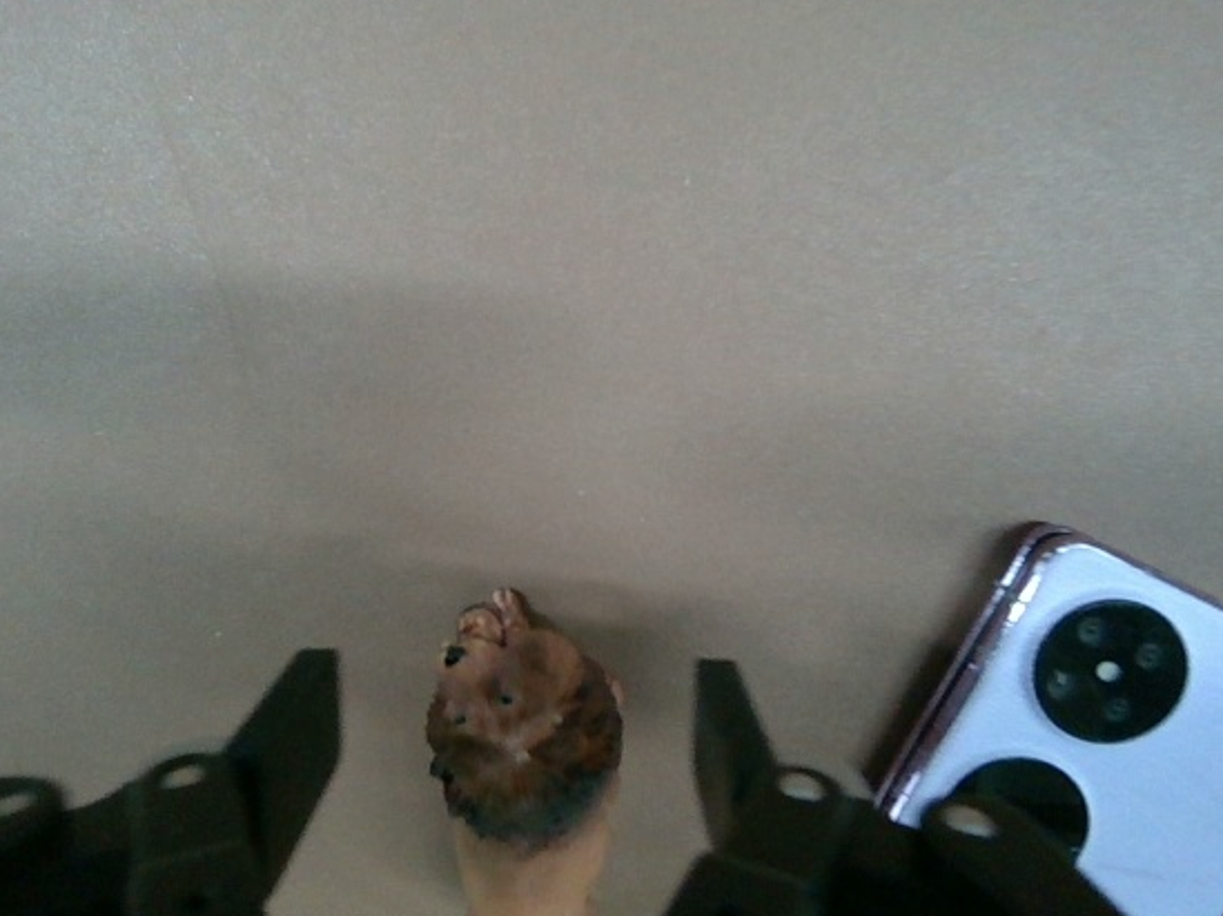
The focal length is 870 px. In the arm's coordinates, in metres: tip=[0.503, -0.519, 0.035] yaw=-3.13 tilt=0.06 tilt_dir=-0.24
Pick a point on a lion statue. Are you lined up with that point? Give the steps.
Lion statue: at (526, 732)
Spot straight below the gripper: (516, 732)
Offset right in the image ≈ 0.005 m
Offset up in the image ≈ 0.010 m
Image right, in the arm's axes = (cos(yaw), sin(yaw)) = (cos(-3.13), sin(-3.13)) = (-1.000, -0.012)
Image up, in the arm's axes = (-sin(yaw), cos(yaw)) = (0.012, -1.000)
Move = offset right × image right + offset up × image up = 0.005 × (-1.000, -0.012) + 0.010 × (0.012, -1.000) = (-0.005, -0.010) m
New position = tip + move = (0.503, -0.519) + (-0.005, -0.010) = (0.498, -0.529) m
Length of the move = √((-0.005)² + (-0.010)²) = 0.011 m
Lined up (within 0.02 m)? 0.011 < 0.02, so yes
